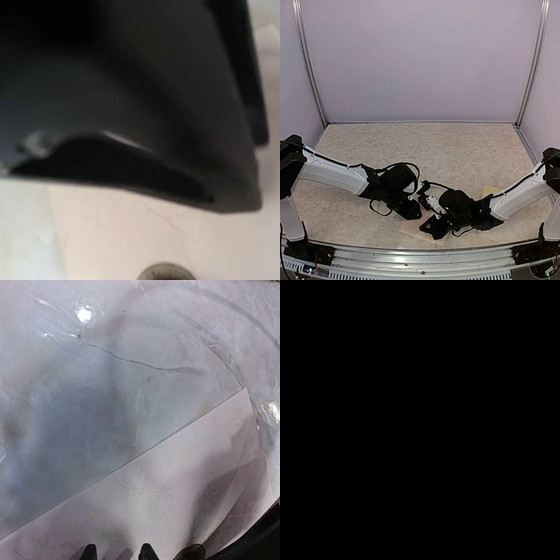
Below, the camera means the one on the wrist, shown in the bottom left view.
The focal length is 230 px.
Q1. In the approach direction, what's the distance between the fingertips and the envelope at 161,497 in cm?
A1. 2.2

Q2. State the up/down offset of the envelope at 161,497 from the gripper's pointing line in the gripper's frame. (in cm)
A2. up 1.4

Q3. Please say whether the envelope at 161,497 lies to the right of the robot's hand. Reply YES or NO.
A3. YES

